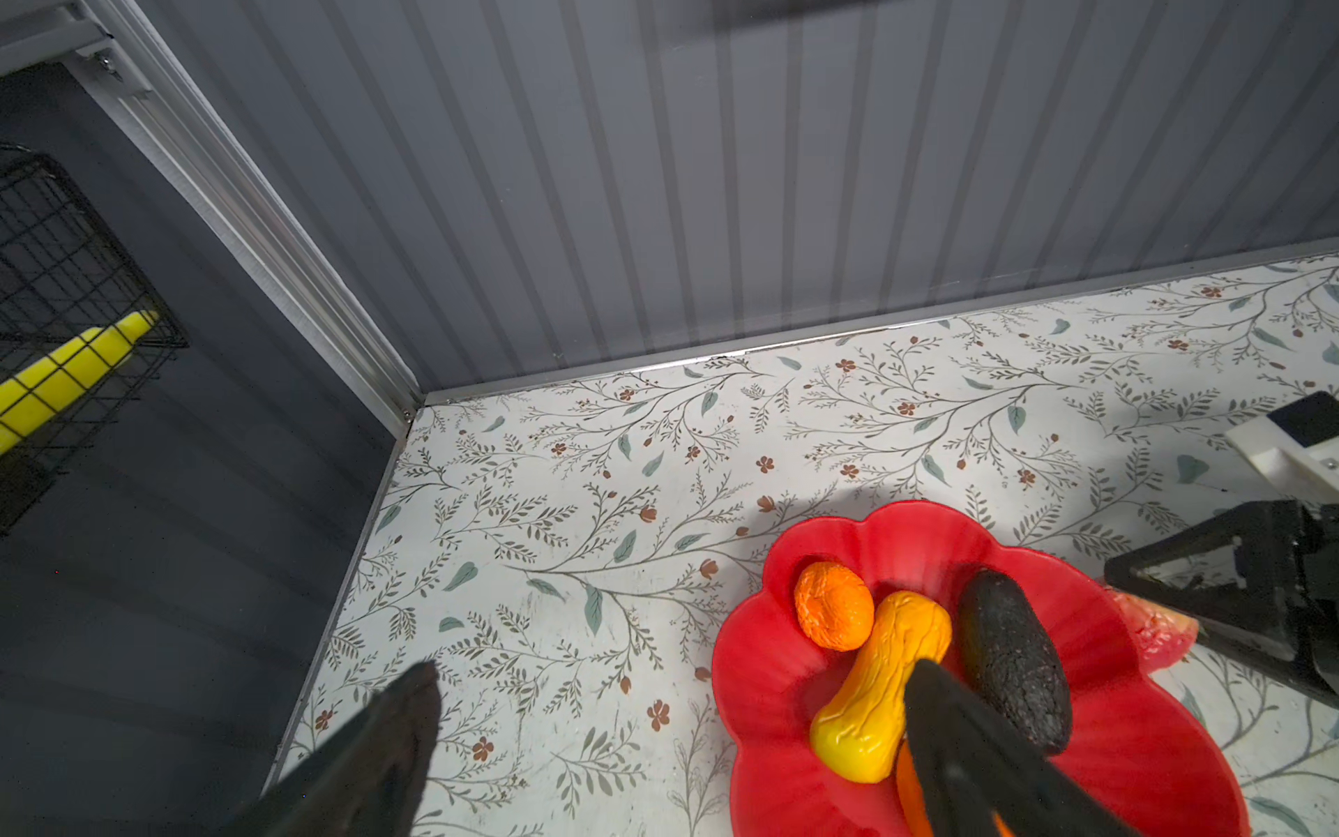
Would the avocado survive a crop that discards the left half of the image?
=> Yes
If you stood in front of the camera looking at it, would the red fruit bowl at (1141, 757) be on your right?
=> No
To centre the red fruit bowl at (1141, 757) in view, should the wrist camera pan right or left?
=> Right
To tow the avocado toward the nearer side edge of the picture, do you pull it left?
=> No
